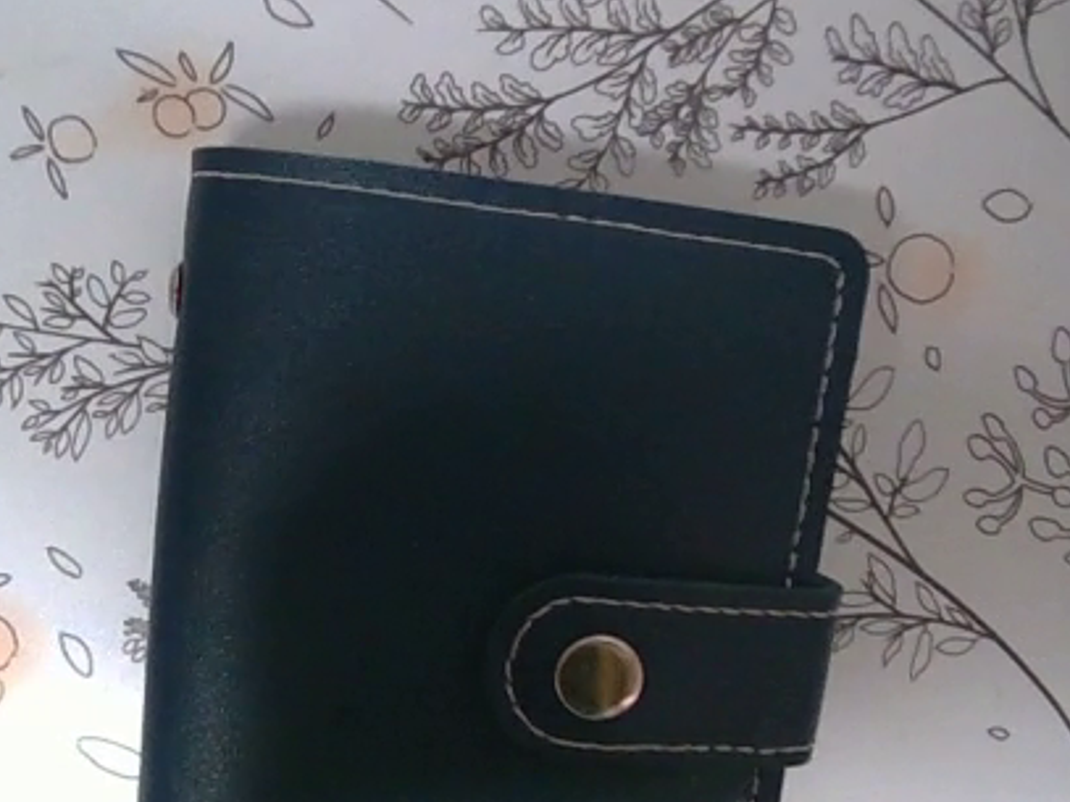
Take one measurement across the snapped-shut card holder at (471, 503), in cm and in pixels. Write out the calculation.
Actual size ≈ 7.7 cm
Opposite edges: (154, 596), (826, 660)
Size in the image = √((826 − 154)² + (660 − 596)²) = 675 px
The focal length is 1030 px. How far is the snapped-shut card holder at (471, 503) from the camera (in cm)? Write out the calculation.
Depth = focal length × actual size / size in the image = 1030 × 7.7 / 675 = 11.7 cm
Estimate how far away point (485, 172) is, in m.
0.128
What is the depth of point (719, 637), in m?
0.114
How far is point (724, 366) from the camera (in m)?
0.113
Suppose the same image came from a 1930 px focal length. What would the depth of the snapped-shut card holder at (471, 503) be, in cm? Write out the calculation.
Depth = focal length × actual size / size in the image = 1930 × 7.7 / 675 = 22.0 cm
